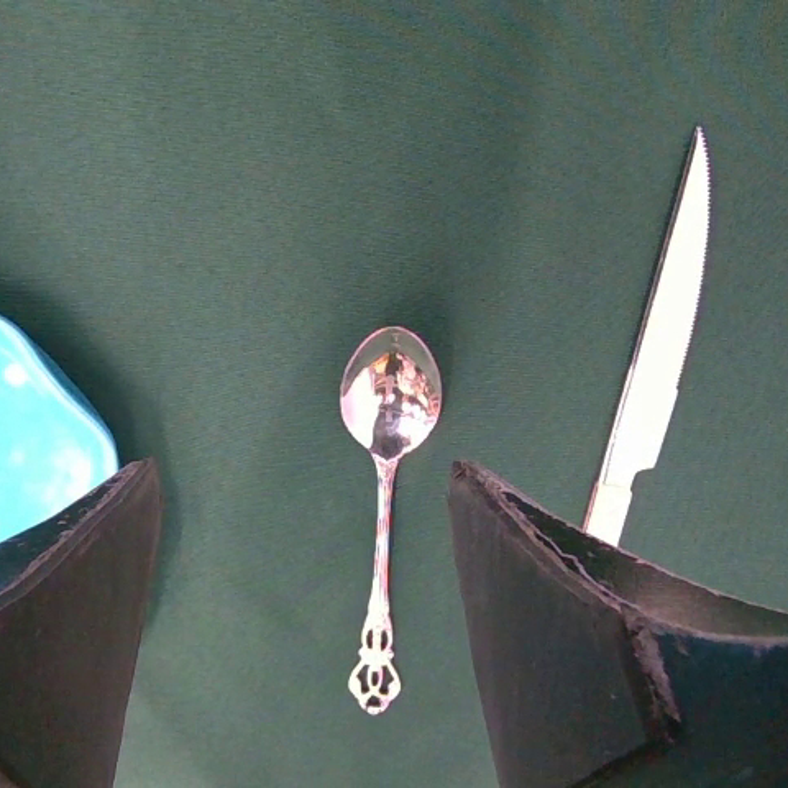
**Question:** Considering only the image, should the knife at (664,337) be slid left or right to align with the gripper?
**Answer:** left

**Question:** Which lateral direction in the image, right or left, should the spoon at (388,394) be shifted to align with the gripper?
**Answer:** left

